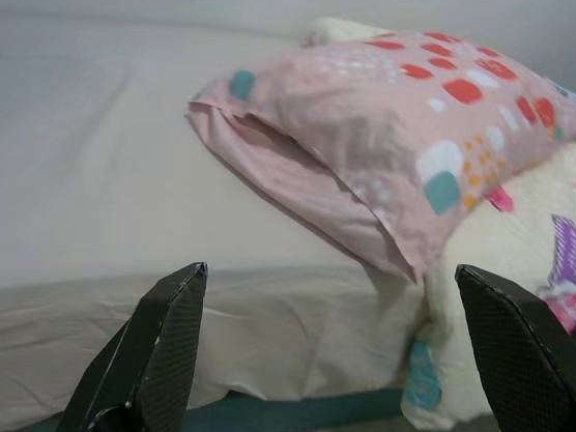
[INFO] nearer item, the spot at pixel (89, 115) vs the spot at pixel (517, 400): spot at pixel (517, 400)
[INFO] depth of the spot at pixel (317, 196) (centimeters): 51
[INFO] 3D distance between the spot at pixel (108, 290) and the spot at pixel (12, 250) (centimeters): 11
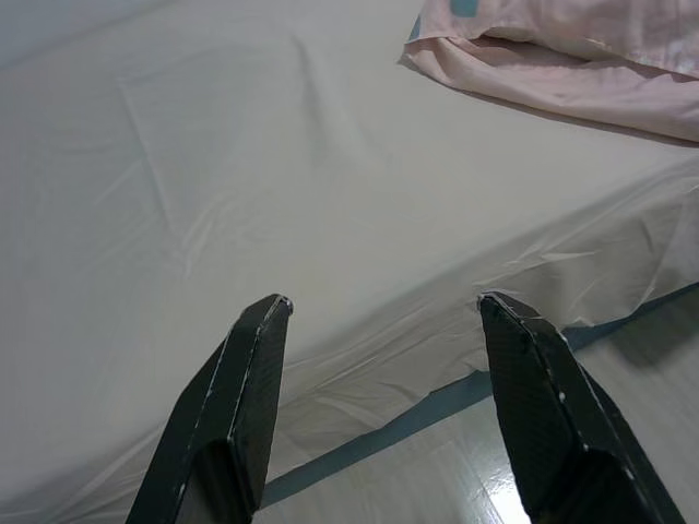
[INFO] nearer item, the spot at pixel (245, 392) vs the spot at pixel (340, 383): spot at pixel (245, 392)
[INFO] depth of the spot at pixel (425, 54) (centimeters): 54
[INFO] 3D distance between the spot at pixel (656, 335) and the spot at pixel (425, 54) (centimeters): 67
